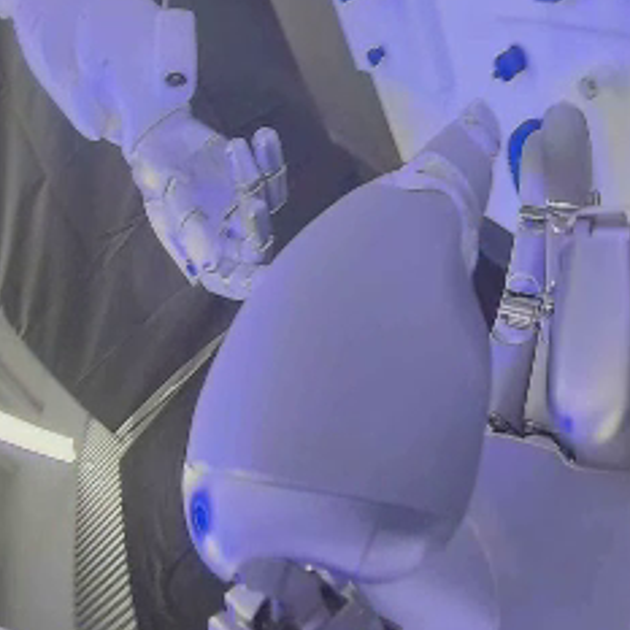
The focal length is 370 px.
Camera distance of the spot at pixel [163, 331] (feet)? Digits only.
4.6
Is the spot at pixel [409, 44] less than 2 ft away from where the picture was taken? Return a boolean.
true
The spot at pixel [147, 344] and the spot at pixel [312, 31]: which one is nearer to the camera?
spot at pixel [312, 31]
